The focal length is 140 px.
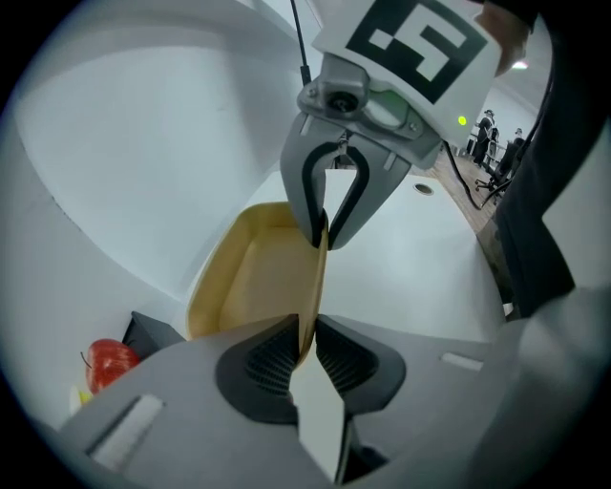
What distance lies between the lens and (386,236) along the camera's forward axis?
0.259 meters

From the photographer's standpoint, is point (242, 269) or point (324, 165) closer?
point (324, 165)

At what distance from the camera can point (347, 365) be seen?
0.222ft

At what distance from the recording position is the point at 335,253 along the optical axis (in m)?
0.254

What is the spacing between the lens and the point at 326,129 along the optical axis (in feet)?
0.278

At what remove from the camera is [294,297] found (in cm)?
14.3

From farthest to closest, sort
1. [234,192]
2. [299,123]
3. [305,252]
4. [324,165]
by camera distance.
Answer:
[234,192], [305,252], [324,165], [299,123]

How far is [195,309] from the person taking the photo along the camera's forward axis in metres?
0.119

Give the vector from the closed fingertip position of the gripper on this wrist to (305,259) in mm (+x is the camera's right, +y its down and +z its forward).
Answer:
(-6, -36, 50)

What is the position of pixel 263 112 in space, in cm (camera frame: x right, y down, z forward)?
(-23.0, -74.8, 63.4)

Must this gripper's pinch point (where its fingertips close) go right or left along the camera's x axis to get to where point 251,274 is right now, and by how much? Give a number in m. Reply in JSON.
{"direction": "left", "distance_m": 0.069}

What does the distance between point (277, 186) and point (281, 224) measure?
29.3cm

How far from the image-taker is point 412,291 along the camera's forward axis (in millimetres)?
187

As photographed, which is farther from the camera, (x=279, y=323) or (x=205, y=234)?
(x=205, y=234)

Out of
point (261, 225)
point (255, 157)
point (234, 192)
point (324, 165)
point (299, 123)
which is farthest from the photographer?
point (255, 157)

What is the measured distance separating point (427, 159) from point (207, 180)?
1.914ft

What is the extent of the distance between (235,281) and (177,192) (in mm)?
396

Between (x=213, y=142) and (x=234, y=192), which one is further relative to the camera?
(x=234, y=192)

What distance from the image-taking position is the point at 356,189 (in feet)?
0.342

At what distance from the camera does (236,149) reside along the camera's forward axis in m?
0.529

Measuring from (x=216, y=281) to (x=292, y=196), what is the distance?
0.398 feet

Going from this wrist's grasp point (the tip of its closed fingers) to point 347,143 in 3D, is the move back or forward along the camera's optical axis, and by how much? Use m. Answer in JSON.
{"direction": "back", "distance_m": 0.022}

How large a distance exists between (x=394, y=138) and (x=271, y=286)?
16.8cm

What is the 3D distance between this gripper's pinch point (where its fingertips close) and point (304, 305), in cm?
3.2

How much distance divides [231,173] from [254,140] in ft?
0.838

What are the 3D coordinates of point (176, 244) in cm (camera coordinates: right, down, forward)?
(-39.0, 0.1, 35.4)

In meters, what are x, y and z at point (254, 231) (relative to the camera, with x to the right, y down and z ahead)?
(-0.068, -0.016, 0.188)
